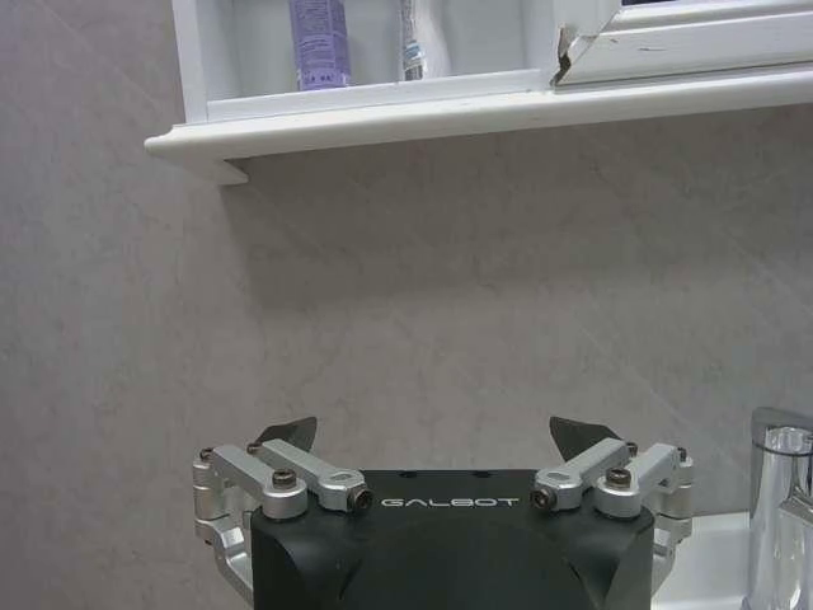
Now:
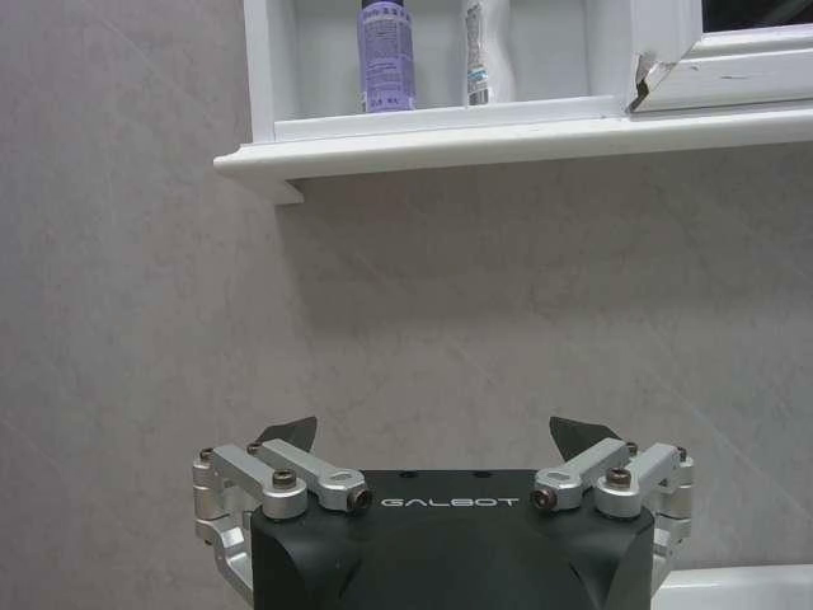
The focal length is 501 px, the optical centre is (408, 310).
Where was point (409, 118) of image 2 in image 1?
[340, 95]
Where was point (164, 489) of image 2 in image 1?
[123, 470]
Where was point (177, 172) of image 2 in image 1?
[119, 154]
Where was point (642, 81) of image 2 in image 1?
[564, 55]
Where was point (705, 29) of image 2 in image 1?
[623, 3]
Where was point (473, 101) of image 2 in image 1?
[408, 77]
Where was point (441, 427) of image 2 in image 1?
[391, 399]
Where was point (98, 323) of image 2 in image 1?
[47, 309]
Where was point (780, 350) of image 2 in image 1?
[712, 313]
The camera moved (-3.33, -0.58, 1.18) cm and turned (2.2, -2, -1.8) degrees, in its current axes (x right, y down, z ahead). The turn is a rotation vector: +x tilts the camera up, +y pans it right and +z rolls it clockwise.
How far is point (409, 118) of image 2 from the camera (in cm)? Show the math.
Match in image 1: (340, 95)
Lens distortion: small
With the camera's turn undone = (340, 95) rotated by (-2.2, 2, 1.8) degrees = (365, 116)
Disparity in x = 365 − 409 = -44 px
Pixels from centre = 365 − 408 = -43 px
Depth = (focal length × move right − pixels from centre × move ahead) / disparity = (501 × (-3.33) − (-43) × 1.18) / (-44) = (-1668.33 − (-50.74)) / (-44) = -1617.59 / (-44) = 36.8 cm
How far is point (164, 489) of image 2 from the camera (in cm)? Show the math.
Match in image 1: (123, 470)
Lens distortion: small
With the camera's turn undone = (123, 470) rotated by (-2.2, 2, 1.8) degrees = (137, 479)
Disparity in x = 137 − 164 = -27 px
Pixels from centre = 137 − 408 = -271 px
Depth = (focal length × move right − pixels from centre × move ahead) / disparity = (501 × (-3.33) − (-271) × 1.18) / (-27) = (-1668.33 − (-319.78)) / (-27) = -1348.55 / (-27) = 49.9 cm
